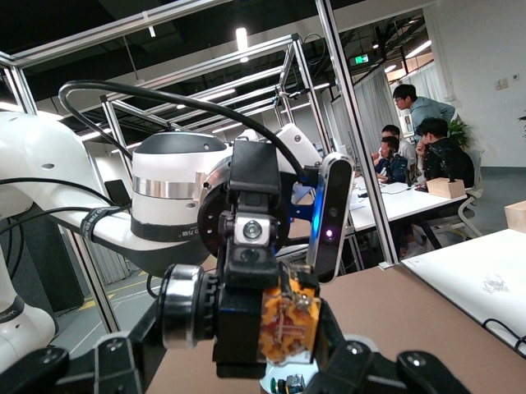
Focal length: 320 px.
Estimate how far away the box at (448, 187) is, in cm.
215.4
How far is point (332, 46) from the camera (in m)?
1.14
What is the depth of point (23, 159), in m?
0.40
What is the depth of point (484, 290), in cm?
92.0
